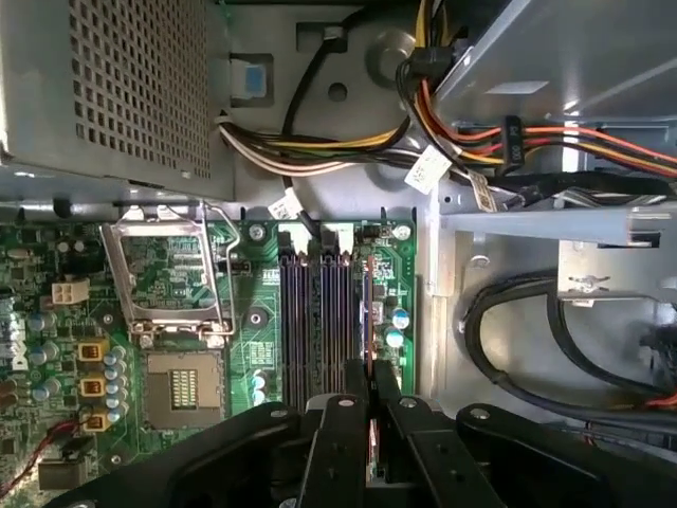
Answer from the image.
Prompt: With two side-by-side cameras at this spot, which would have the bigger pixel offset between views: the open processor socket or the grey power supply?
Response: the grey power supply

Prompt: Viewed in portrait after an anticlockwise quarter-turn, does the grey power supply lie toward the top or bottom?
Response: bottom

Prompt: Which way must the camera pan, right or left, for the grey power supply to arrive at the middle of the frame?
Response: left

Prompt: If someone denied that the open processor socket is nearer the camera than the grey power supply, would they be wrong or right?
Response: right

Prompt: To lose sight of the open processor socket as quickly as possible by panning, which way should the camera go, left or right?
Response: right

